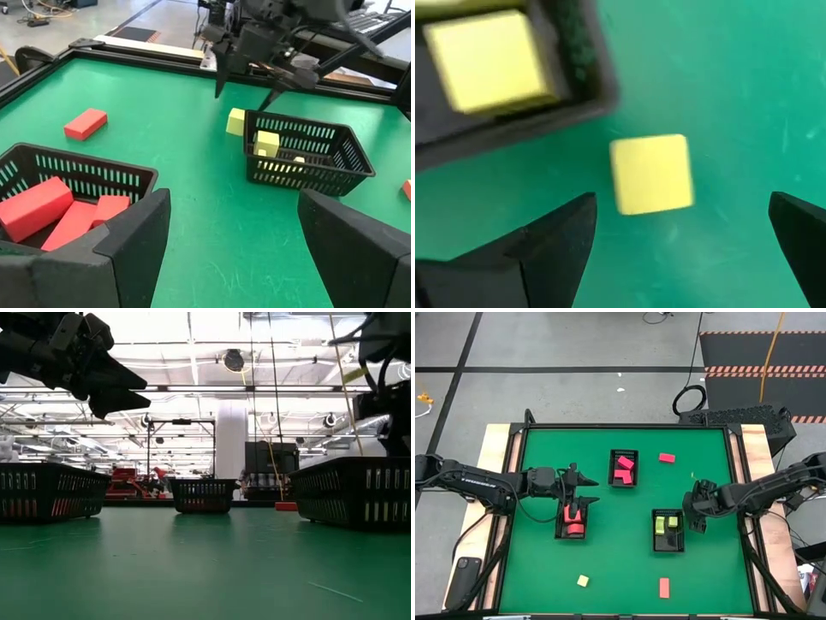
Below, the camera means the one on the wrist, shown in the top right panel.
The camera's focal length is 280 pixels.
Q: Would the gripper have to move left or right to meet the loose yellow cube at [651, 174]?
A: left
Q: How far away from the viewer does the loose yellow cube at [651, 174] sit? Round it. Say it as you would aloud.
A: nine centimetres
